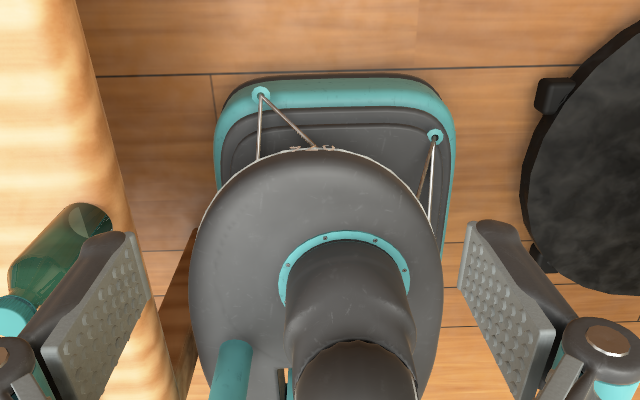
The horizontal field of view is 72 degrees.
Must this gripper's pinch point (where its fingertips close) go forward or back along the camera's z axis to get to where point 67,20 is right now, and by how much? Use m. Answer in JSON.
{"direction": "forward", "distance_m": 0.215}

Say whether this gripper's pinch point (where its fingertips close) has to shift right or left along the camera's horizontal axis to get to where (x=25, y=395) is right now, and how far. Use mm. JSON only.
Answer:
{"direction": "left", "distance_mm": 49}

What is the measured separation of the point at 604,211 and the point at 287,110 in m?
0.666

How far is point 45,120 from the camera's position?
368 mm

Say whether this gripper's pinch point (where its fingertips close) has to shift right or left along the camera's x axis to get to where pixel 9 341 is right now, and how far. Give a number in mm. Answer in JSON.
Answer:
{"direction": "left", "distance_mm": 59}

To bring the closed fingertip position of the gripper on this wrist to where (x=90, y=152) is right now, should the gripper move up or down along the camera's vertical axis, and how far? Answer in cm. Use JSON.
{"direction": "up", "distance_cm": 6.0}

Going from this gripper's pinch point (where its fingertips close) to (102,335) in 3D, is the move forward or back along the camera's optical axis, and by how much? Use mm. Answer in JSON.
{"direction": "back", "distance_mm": 27}

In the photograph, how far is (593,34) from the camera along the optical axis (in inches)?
30.89

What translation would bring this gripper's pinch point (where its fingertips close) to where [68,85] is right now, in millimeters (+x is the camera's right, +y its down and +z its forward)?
(-202, -112, 228)

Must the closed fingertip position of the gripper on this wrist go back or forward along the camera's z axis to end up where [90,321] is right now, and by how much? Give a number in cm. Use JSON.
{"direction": "back", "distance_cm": 3.3}

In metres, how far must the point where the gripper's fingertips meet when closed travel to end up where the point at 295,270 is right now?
0.419

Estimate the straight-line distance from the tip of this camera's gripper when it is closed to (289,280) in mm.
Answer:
427

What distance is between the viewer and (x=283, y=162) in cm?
52.2

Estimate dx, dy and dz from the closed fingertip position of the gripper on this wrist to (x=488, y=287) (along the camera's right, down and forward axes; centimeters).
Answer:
(5.0, 0.6, -1.8)

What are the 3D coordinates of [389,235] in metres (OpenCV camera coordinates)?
(0.087, 0.045, 0.553)

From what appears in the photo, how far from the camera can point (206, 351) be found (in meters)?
0.652

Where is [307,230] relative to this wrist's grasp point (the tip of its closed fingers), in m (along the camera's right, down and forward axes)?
(-0.010, 0.020, 0.412)

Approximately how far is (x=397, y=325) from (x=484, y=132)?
0.539 metres

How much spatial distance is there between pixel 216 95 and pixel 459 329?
82.1cm

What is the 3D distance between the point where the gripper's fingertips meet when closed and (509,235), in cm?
5.9
